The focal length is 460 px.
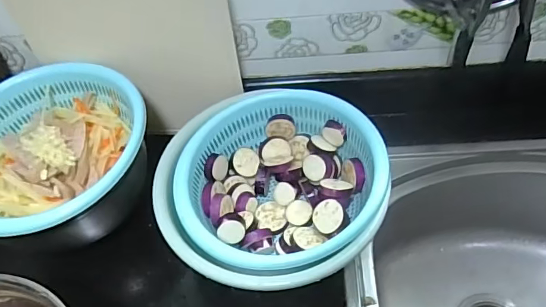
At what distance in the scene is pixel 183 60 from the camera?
57.4 cm

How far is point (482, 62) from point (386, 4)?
0.16m

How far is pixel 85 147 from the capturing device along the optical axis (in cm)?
53.9

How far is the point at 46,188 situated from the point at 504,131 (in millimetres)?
590

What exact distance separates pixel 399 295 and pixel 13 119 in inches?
23.22

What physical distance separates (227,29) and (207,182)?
17.7cm

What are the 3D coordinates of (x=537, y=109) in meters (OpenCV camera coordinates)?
(0.364, -0.060, 0.627)

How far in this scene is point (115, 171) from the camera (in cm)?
48.8

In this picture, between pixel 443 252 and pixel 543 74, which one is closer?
pixel 543 74

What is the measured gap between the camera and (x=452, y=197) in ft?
2.72

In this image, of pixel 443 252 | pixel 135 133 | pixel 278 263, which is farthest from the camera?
pixel 443 252

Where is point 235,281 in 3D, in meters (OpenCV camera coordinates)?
(-0.035, 0.122, 0.432)

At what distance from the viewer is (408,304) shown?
0.69 m

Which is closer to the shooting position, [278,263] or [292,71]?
[278,263]

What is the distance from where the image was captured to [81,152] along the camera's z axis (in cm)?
53.2

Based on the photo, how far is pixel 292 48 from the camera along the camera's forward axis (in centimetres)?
59.4

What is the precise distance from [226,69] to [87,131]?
0.18 m

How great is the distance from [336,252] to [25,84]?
0.42 metres

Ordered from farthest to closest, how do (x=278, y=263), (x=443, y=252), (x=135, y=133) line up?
1. (x=443, y=252)
2. (x=135, y=133)
3. (x=278, y=263)

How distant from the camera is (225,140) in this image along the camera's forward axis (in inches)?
22.63

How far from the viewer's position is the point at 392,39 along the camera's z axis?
1.906ft

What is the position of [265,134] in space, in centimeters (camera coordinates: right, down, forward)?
(-0.9, -2.4, 59.2)

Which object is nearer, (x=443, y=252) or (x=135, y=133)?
(x=135, y=133)
